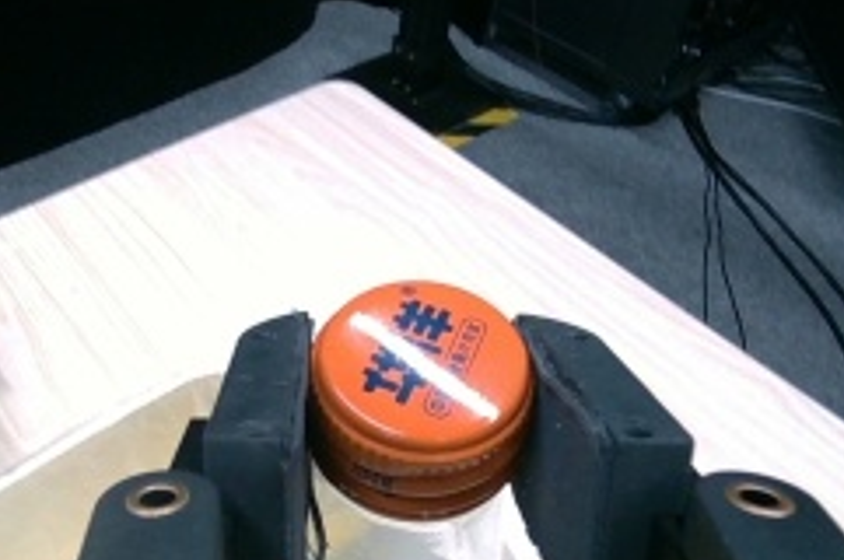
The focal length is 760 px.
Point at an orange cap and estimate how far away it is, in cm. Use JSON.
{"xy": [422, 365], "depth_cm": 8.8}
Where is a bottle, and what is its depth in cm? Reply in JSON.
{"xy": [393, 407], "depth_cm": 8.4}
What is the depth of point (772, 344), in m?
1.29
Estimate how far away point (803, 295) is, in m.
1.36
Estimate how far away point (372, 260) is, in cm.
50.1
